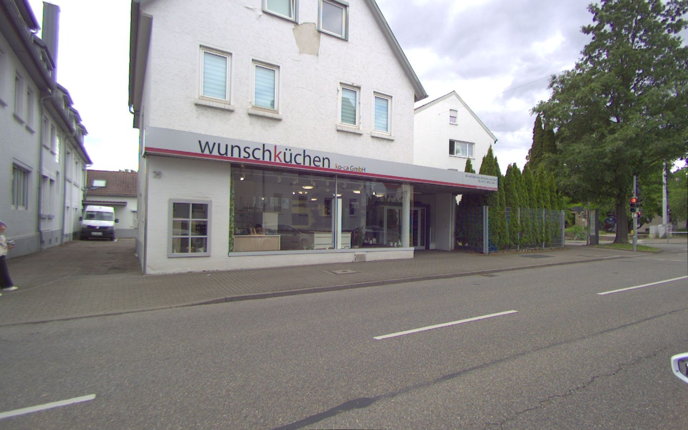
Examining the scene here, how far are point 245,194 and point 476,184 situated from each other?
383 inches

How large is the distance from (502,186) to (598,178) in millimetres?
11877

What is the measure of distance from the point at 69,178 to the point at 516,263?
27.3m

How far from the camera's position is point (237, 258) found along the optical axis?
10236 millimetres

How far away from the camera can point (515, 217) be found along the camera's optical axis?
17.5 m

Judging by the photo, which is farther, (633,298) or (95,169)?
(95,169)

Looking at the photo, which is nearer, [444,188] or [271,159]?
[271,159]

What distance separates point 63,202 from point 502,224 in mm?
23681

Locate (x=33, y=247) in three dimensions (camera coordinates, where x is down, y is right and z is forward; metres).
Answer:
(1.17, -12.70, 14.33)

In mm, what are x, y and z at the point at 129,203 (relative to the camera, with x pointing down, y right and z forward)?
(-1251, -20343, 33068)

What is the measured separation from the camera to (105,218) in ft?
84.8

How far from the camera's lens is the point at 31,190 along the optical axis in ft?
46.3

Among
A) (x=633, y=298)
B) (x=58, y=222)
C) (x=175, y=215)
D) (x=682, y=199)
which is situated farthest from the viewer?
(x=682, y=199)

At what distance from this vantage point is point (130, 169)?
3632cm

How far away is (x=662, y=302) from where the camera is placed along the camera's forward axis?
6463mm

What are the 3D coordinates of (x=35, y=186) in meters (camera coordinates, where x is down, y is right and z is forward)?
(-1.26, -12.88, 14.59)

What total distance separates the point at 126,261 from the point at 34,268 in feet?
6.82

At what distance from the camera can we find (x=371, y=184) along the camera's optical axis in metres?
14.4

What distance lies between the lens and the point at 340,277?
9.32 metres

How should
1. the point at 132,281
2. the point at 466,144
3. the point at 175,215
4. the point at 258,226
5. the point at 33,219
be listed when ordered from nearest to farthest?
the point at 132,281, the point at 175,215, the point at 258,226, the point at 33,219, the point at 466,144

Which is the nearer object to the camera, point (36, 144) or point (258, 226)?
point (258, 226)

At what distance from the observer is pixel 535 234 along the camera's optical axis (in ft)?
60.8

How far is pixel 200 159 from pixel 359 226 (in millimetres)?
8255
